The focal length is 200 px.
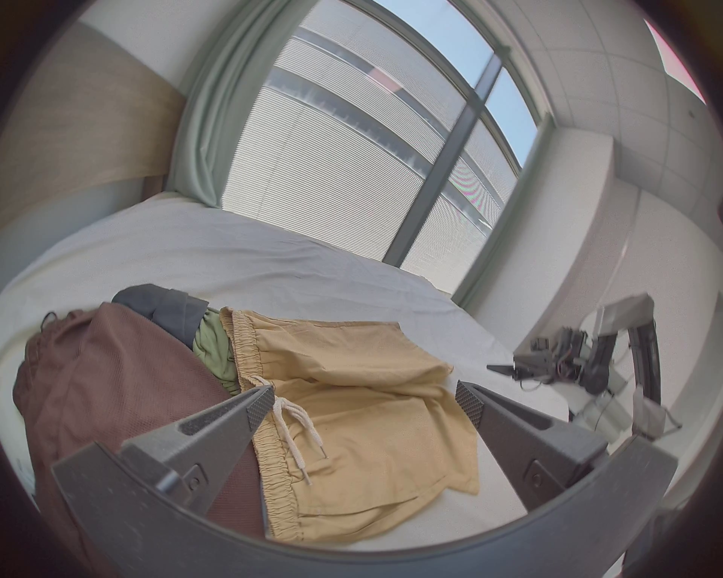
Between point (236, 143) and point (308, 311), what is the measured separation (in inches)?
36.91

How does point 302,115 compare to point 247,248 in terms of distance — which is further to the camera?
point 302,115

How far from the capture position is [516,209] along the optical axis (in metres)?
1.618

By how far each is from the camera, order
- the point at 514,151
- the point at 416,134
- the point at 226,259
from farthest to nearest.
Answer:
the point at 514,151 > the point at 416,134 > the point at 226,259

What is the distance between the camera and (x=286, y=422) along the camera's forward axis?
19.8 cm

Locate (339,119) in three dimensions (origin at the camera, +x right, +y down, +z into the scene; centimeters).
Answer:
(-12.9, -101.4, 93.0)

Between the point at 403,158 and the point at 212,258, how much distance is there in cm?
137.4

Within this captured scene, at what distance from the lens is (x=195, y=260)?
37.9 centimetres

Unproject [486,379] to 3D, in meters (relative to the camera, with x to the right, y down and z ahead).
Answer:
(0.409, 0.293, 0.535)

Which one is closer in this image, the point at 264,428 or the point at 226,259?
the point at 264,428

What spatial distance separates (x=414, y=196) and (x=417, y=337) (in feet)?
4.175

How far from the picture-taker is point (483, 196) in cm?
159.5

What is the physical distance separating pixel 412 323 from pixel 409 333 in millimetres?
93

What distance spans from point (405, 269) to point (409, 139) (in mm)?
1037

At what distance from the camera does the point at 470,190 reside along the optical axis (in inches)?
59.35

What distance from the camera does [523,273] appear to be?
1.605m

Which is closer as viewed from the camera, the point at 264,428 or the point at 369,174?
the point at 264,428

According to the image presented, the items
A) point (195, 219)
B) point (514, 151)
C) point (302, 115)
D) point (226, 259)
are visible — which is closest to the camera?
point (226, 259)

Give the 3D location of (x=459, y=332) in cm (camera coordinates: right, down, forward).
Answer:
(45.8, 20.0, 83.8)

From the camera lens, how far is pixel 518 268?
164.6 cm

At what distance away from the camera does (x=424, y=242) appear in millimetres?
1596

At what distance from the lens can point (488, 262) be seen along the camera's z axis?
184.3 cm

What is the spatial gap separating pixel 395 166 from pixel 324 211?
2.011ft
